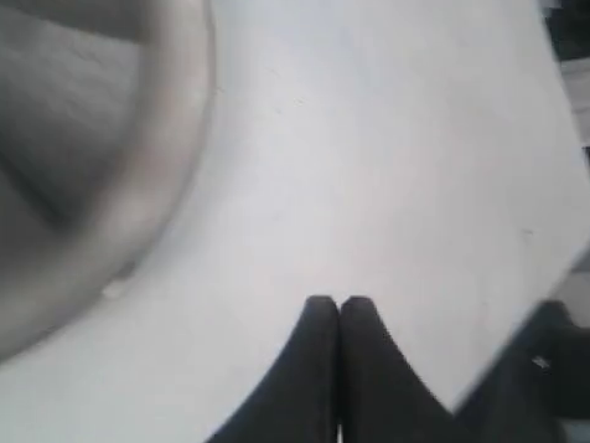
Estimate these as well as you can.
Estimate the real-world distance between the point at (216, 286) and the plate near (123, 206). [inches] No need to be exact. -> approximately 2 in
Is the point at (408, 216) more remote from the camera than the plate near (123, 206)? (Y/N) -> Y
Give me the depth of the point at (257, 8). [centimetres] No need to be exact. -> approximately 31 cm
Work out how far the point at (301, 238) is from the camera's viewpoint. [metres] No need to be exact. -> approximately 0.31 m
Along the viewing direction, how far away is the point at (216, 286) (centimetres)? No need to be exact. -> approximately 27 cm
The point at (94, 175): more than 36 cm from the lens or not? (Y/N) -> N
